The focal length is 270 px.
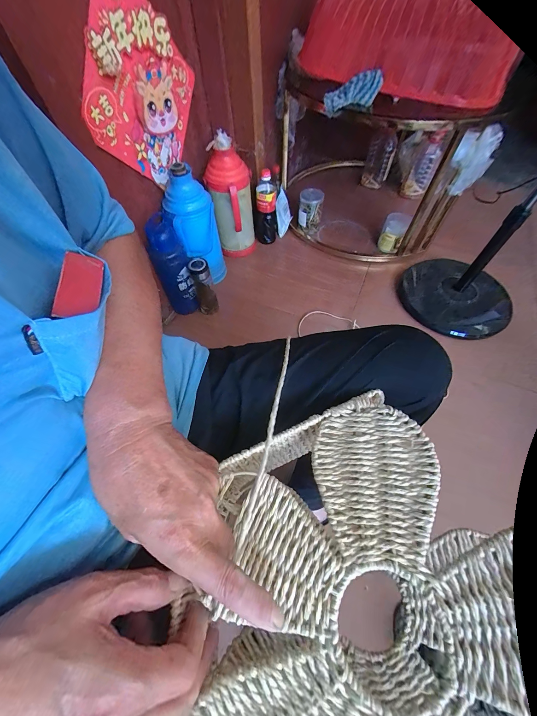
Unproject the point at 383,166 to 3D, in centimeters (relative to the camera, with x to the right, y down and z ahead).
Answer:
(62.2, -103.8, 144.9)

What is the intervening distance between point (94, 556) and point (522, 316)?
5.486ft

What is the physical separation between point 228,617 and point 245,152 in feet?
3.699

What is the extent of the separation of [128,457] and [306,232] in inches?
46.20

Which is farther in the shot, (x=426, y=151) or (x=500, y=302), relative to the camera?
(x=426, y=151)

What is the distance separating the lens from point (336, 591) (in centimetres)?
21.2

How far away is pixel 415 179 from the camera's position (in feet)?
4.540

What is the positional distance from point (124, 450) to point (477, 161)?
1.182m

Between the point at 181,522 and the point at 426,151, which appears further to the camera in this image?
the point at 426,151

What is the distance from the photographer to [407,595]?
27.6 cm

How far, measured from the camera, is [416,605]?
0.272 meters

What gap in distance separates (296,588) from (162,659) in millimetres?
102

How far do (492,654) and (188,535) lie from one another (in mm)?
222

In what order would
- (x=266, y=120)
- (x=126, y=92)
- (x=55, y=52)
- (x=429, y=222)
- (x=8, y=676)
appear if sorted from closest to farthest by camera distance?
(x=8, y=676) → (x=55, y=52) → (x=126, y=92) → (x=266, y=120) → (x=429, y=222)

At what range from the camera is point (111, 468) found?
19.1 centimetres

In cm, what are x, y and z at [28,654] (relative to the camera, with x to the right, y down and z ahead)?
(-13.6, 16.8, 15.2)

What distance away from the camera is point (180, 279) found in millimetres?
819

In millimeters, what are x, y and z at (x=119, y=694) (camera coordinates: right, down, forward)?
(-85, 190, 152)

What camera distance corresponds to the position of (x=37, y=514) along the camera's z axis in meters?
0.193

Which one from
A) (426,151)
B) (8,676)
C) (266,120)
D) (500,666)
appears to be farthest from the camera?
(426,151)

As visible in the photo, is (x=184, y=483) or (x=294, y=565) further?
(x=294, y=565)

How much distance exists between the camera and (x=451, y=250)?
1055 millimetres

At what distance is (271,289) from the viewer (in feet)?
3.383
